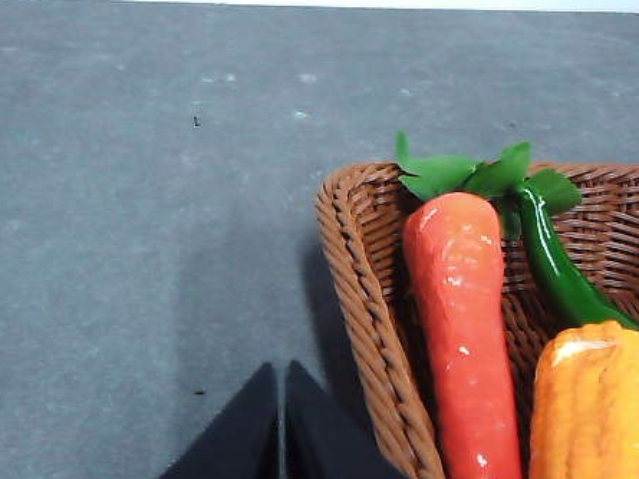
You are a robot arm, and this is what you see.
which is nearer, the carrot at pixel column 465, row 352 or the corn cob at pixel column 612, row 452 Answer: The corn cob.
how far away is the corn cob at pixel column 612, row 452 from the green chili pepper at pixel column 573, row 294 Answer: 9.7cm.
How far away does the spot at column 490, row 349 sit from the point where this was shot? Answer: 24.4cm.
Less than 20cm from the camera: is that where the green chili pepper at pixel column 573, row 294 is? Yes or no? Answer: No.
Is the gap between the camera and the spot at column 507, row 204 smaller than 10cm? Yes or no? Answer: No.
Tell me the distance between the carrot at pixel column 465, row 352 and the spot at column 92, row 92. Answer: 36.7cm.
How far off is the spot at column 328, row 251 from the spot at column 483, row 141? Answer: 27.1cm.
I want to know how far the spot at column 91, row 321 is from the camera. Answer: 29.4cm.
